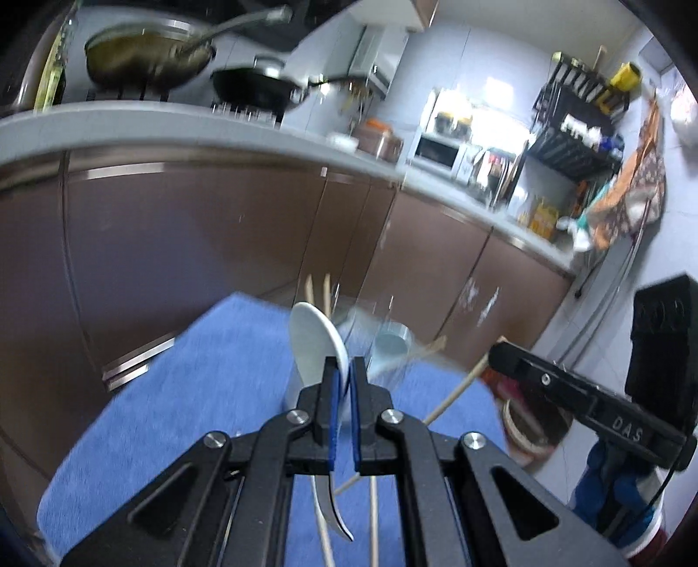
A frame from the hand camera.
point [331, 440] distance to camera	7.2 cm
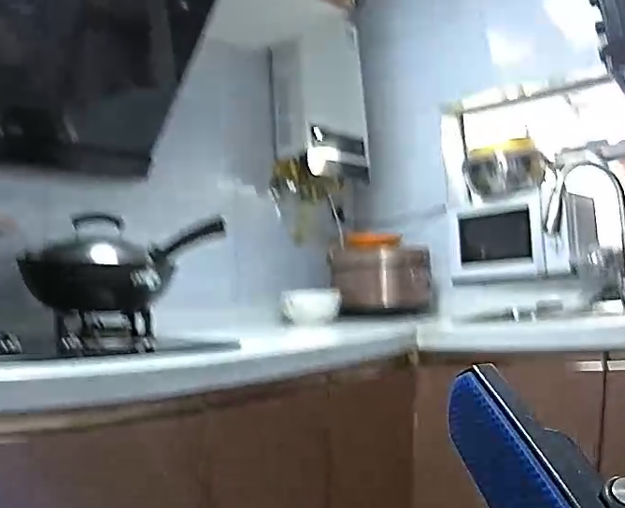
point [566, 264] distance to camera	154.8 cm
